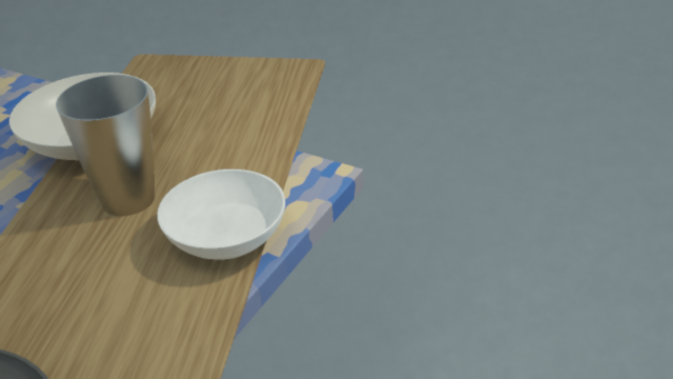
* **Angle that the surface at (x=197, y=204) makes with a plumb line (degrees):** 42
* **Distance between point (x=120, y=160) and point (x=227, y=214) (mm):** 115
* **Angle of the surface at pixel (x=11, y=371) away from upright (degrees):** 66
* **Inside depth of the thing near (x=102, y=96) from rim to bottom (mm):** 116
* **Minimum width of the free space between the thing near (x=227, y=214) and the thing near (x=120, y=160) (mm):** 34
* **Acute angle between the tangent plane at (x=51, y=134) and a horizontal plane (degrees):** 33
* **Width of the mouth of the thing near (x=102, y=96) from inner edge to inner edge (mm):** 83
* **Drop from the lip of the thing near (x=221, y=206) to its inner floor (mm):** 29
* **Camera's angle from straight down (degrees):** 53
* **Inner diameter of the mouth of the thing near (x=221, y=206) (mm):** 116
